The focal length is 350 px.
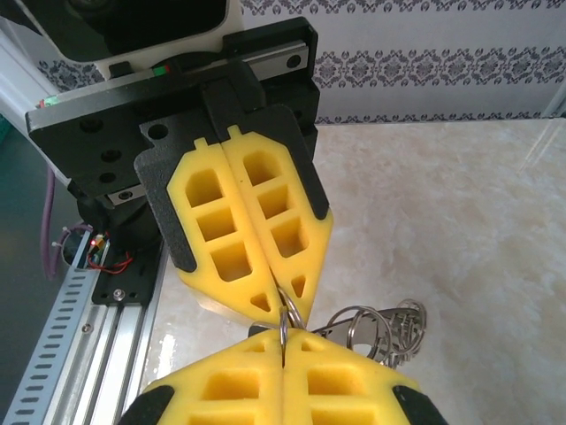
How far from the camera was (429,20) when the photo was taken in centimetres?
57.3

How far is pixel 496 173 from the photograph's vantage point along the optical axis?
55.5 centimetres

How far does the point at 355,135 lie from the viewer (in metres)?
0.622

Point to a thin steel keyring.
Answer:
[283,323]

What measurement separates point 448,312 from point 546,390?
113 millimetres

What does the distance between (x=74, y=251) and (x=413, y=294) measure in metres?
0.452

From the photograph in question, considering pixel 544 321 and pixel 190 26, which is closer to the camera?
pixel 190 26

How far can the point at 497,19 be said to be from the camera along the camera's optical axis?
22.65 inches

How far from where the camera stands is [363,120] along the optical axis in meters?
0.722

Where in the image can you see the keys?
[393, 323]

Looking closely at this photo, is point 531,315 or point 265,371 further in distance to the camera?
point 531,315

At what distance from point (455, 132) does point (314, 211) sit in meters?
0.617

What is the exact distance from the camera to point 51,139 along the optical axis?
0.350 feet

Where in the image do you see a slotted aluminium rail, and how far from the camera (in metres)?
(80,328), 0.403 metres

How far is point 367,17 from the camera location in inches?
22.27

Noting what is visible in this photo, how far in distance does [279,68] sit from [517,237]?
479mm

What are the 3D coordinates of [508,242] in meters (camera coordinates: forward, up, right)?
(0.471, -0.035, 0.308)

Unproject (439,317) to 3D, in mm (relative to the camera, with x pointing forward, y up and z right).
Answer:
(406, -119, 184)

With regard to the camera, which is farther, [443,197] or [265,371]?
[443,197]

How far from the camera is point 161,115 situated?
117 mm
